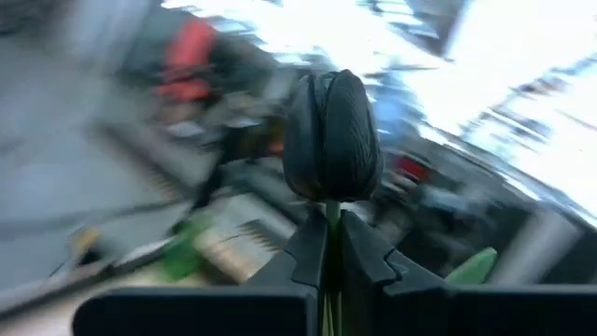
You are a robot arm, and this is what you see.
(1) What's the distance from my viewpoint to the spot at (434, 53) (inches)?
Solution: That's 127.9 inches.
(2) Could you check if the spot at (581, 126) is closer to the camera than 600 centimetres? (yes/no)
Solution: Yes.
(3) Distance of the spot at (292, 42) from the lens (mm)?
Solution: It's 3619 millimetres away.
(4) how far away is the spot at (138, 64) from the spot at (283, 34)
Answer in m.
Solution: Around 2.062 metres.
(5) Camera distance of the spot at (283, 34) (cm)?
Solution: The spot at (283, 34) sits about 364.0 centimetres away.
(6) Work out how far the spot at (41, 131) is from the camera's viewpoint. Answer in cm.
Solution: 249.7 centimetres, roughly.
